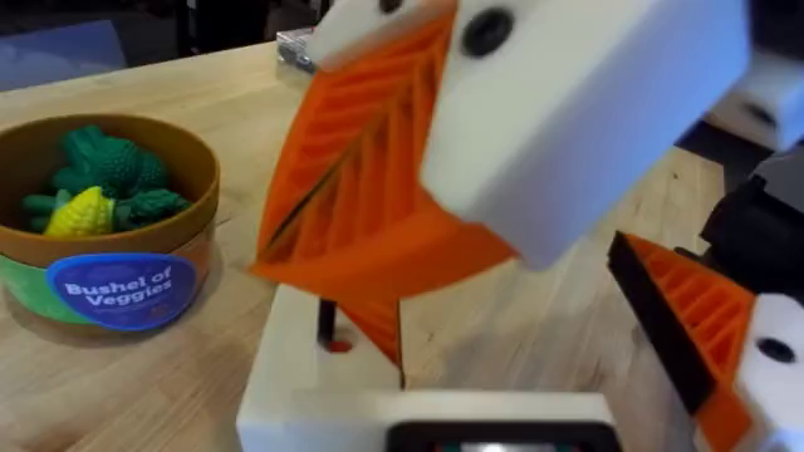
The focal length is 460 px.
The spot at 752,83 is 26cm above the table.
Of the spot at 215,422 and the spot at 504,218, the spot at 215,422 is lower.
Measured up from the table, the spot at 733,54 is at 27cm.
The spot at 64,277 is 7cm above the table.
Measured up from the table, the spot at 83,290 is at 6cm.
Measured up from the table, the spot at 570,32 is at 26cm.
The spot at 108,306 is 4cm above the table.
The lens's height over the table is 28cm.
